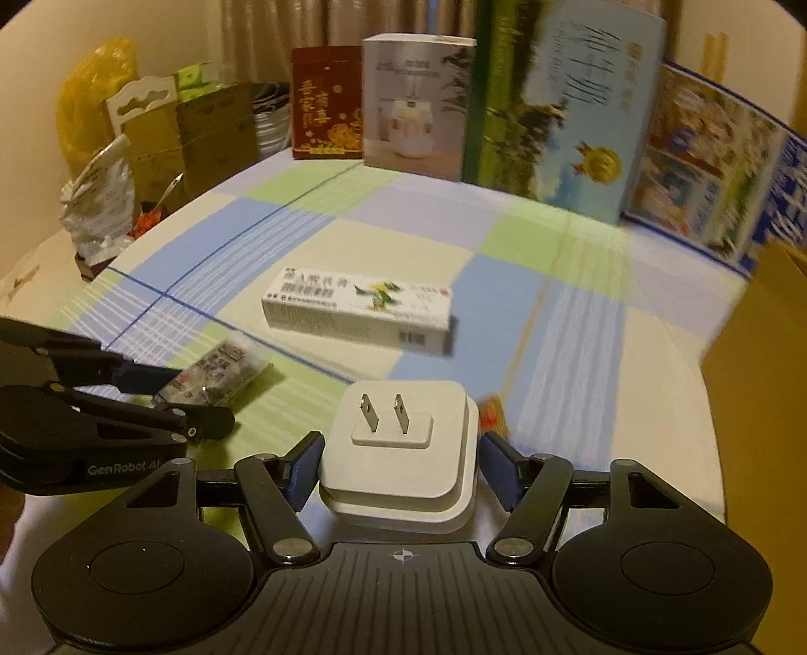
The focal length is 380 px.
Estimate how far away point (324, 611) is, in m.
0.043
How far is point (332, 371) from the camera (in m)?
0.236
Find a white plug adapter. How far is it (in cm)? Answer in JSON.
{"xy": [399, 458], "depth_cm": 12.0}
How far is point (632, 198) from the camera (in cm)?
38.3
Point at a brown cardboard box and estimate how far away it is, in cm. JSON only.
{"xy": [206, 139], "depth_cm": 88.5}
